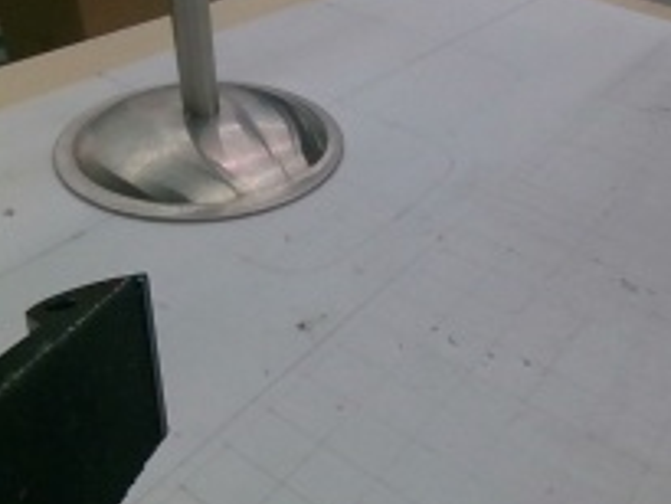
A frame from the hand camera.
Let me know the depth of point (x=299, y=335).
around 11.1 inches

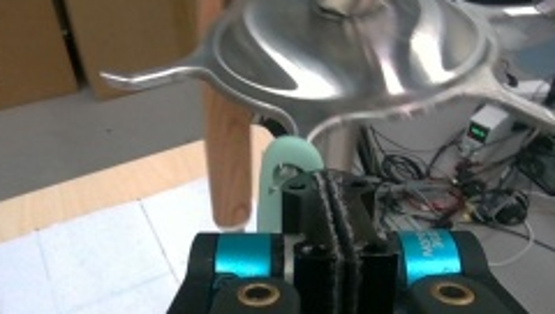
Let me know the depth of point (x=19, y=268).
around 21.8 inches

